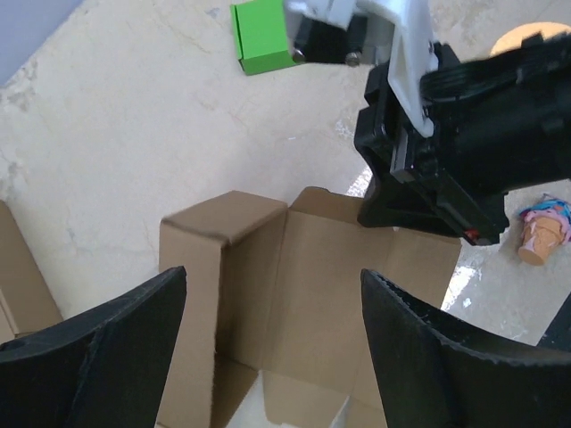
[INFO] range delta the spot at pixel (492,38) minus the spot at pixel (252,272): 97 millimeters
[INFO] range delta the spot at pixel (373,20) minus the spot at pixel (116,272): -278 millimeters
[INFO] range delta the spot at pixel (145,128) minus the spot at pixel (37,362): 367 millimeters
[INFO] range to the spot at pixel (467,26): 409 millimeters
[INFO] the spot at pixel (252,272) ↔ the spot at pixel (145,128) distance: 247 millimeters
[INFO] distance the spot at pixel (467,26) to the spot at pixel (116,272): 501 millimeters
